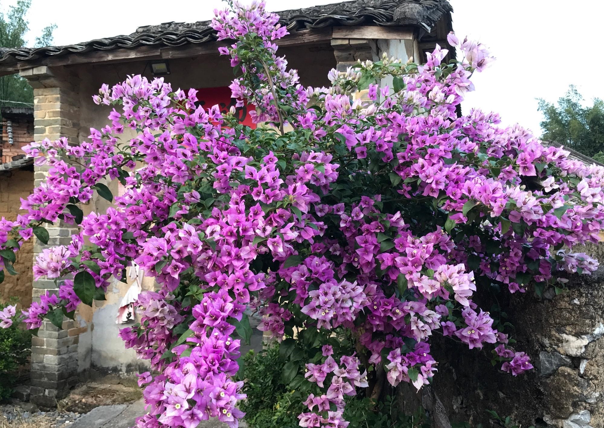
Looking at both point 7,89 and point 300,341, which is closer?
point 300,341

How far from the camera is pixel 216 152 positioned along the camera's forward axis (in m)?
1.71

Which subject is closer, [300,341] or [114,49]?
[300,341]

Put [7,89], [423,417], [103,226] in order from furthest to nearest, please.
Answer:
[7,89], [423,417], [103,226]

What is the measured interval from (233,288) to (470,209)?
2.91 feet

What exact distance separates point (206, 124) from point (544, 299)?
6.34 ft

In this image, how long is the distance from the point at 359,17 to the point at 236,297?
2.90m

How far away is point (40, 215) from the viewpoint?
1.81 m

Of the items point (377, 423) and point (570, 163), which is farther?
point (377, 423)

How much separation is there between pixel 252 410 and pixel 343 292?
8.41 ft

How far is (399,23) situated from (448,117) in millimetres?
1721

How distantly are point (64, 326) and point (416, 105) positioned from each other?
4.50 metres

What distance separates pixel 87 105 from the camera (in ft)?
17.0

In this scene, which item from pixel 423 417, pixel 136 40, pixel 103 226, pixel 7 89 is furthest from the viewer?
pixel 7 89

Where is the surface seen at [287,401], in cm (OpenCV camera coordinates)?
(-12, 144, 345)

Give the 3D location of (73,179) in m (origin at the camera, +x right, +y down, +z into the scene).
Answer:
(-0.93, -0.14, 1.82)

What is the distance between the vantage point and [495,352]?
2.31 m

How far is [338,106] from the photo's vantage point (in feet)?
6.21

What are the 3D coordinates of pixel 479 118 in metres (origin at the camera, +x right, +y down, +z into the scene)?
(0.87, -0.47, 2.18)

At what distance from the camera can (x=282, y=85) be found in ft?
8.00

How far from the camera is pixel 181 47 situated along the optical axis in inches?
163

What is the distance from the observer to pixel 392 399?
115 inches

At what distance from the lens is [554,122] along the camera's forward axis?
26641 mm
